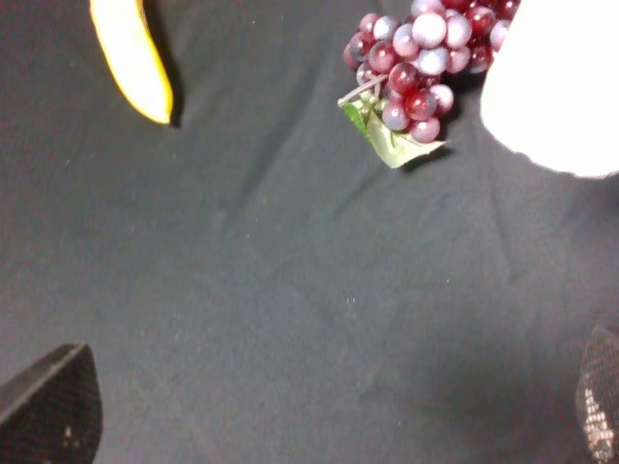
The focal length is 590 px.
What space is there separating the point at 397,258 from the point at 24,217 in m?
0.241

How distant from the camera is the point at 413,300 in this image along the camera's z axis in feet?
1.149

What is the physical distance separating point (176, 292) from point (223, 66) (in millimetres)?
163

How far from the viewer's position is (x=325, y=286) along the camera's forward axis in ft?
1.169

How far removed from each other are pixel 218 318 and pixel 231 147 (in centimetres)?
11.5

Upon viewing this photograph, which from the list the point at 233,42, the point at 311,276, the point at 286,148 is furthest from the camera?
the point at 233,42

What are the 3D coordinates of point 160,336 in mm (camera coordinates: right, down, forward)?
(-89, 64, 353)

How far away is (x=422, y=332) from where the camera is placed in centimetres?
34.4

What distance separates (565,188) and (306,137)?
16.6cm

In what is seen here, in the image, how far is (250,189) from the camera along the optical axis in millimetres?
381

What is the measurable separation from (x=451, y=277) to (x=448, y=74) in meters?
0.141

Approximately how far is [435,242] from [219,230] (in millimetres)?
136

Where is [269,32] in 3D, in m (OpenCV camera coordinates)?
(-0.028, -0.140, 0.421)

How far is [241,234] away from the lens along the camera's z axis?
0.371m

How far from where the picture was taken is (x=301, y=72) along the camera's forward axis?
40.8cm

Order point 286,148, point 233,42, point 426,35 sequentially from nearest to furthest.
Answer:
1. point 426,35
2. point 286,148
3. point 233,42

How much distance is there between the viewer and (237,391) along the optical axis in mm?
339

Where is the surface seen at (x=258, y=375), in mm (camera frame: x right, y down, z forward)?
(-29, 85, 341)

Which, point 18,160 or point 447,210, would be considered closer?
point 447,210

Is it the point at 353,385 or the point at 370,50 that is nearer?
the point at 353,385

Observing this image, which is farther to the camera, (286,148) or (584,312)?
(286,148)

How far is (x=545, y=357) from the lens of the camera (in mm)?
335

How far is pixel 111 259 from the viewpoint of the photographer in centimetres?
37.1
